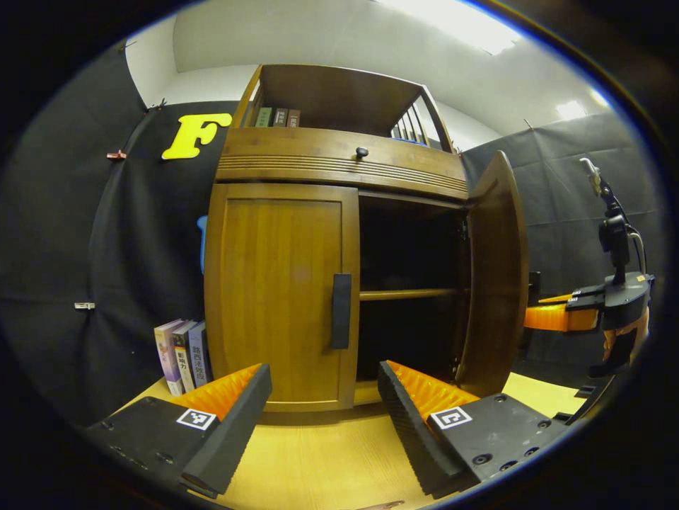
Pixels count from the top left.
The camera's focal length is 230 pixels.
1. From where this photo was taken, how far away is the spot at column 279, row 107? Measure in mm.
720 millimeters
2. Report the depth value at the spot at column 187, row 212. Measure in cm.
72.5 centimeters
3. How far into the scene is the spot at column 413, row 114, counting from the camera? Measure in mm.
845 millimeters
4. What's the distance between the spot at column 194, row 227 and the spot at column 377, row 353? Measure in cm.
86.5 centimeters
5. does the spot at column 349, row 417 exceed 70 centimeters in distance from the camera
no
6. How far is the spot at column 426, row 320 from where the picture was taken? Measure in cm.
64.7 centimeters
